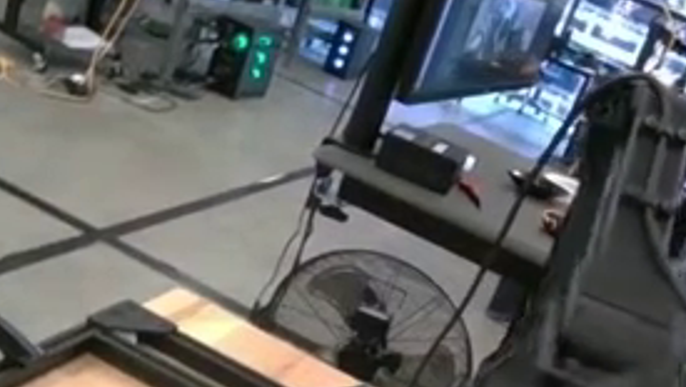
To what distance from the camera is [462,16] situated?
42.99 inches

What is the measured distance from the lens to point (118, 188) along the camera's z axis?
342.9 centimetres

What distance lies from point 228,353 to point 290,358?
0.226 ft

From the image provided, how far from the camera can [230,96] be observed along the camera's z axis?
17.635 feet

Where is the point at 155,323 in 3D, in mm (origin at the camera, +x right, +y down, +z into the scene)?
(-182, 130, 820)

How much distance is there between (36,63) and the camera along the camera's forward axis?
4.53 m

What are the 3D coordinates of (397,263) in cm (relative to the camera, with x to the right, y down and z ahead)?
(14.6, 18.1, 207.6)

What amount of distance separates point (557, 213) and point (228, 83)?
4.28 metres

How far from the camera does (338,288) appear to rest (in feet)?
6.76

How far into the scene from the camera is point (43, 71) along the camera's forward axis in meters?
4.47

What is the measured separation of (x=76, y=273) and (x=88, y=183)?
76.8 cm

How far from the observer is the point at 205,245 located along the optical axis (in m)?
3.19

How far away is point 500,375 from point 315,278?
1452 millimetres

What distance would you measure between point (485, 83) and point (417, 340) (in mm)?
883

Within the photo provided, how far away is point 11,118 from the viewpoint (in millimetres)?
3745

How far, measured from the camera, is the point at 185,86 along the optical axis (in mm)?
5245

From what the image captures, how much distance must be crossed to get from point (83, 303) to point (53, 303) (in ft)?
0.28

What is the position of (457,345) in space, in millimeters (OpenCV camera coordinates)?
(294, 387, 2013)
